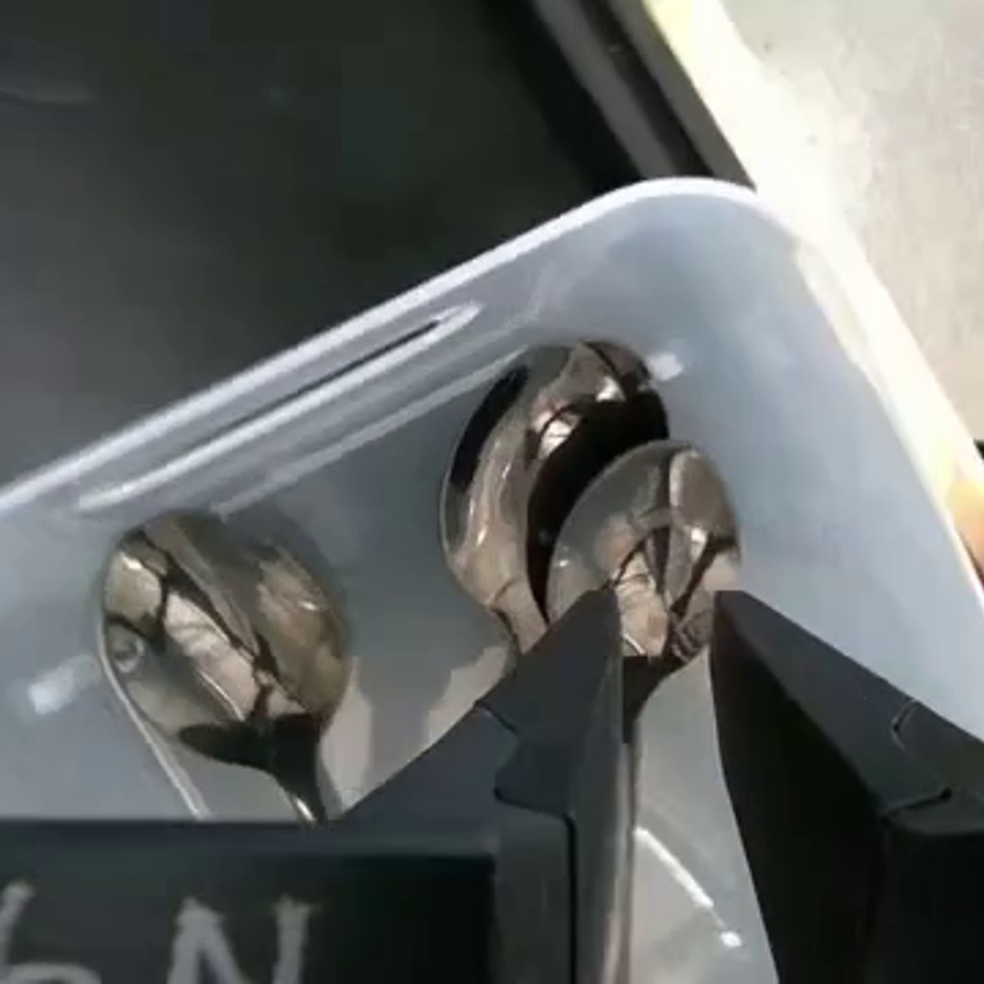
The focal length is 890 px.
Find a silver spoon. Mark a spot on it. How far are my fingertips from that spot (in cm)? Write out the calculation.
Where the fingertips would meet: pixel (689, 641), depth ~ 10.9 cm
Silver spoon: pixel (225, 627), depth ~ 15.0 cm
Forward = object depth - fingertip depth = 15.0 - 10.9 = 4.1 cm
Right of the fingertips ~ -7.4 cm
Down from the fingertips ~ 0.5 cm
Total distance = sqrt(forward**2 + right**2 + down**2) = sqrt(4.1**2 + (-7.4)**2 + 0.5**2) = 8.5 cm
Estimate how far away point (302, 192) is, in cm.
18.4
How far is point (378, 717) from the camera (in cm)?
19.0
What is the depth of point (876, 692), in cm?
7.8
